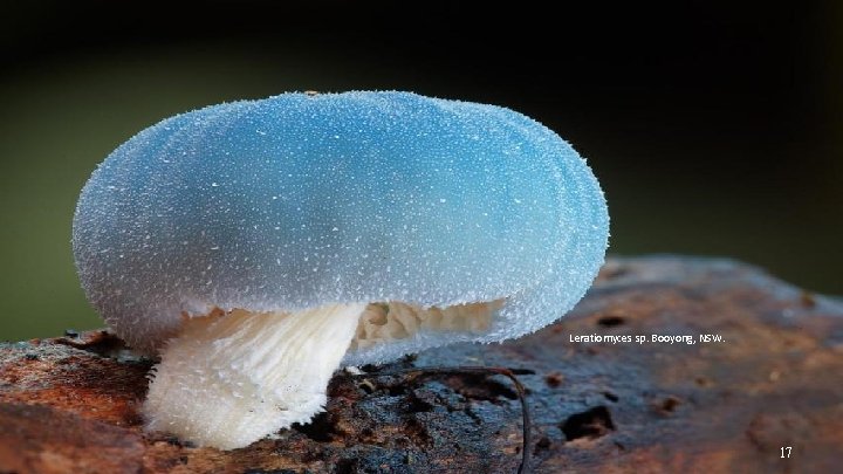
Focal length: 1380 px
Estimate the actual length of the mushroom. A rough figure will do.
2 centimeters.
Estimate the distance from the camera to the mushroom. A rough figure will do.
5 centimeters.
